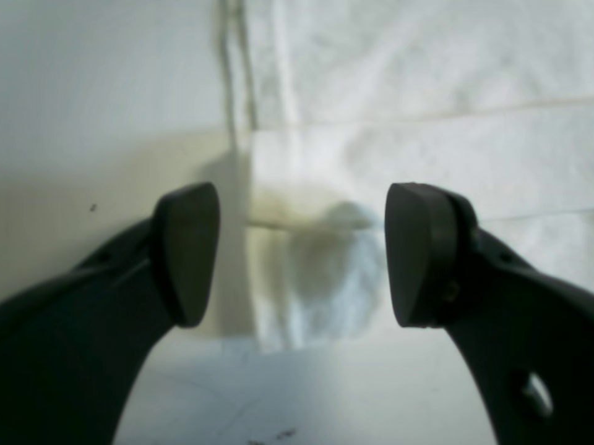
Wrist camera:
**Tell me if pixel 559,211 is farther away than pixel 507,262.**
yes

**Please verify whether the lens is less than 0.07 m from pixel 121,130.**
no

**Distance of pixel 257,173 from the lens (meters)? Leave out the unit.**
0.148

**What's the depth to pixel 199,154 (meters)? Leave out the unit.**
0.152

